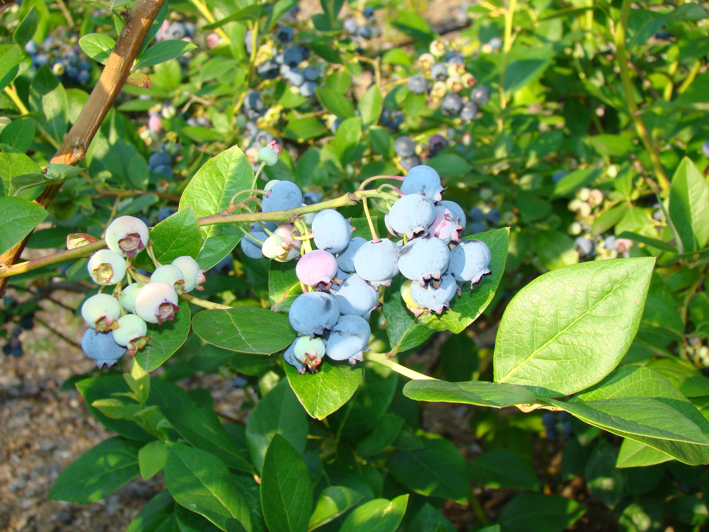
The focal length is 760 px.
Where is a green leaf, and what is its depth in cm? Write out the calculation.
Location: (572, 325)
Opposite edges: (496, 380), (653, 262)
Size in the image = √((653 − 496)² + (380 − 262)²) = 196 px
Real size ≈ 5.7 cm
Depth = focal length × real size ÷ size in the image = 760 × 5.7 ÷ 196 = 22.1 cm
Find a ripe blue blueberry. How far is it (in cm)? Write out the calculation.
Location: (424, 259)
Opposite edges: (399, 270), (447, 248)
Size in the image = √((447 − 399)² + (270 − 248)²) = 53 px
Real size ≈ 1.4 cm
Depth = focal length × real size ÷ size in the image = 760 × 1.4 ÷ 53 = 20.1 cm
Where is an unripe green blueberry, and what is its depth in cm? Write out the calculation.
Location: (157, 302)
Opposite edges: (138, 315), (174, 289)
Size in the image = √((174 − 138)² + (315 − 289)²) = 44 px
Real size ≈ 1.2 cm
Depth = focal length × real size ÷ size in the image = 760 × 1.2 ÷ 44 = 20.7 cm
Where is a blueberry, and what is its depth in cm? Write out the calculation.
Location: (313, 313)
Opposite edges: (288, 320), (337, 305)
Size in the image = √((337 − 288)² + (320 − 305)²) = 51 px
Real size ≈ 1.4 cm
Depth = focal length × real size ÷ size in the image = 760 × 1.4 ÷ 51 = 20.9 cm
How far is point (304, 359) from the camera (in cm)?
21.5
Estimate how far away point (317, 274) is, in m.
0.209
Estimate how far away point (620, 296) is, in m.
0.218
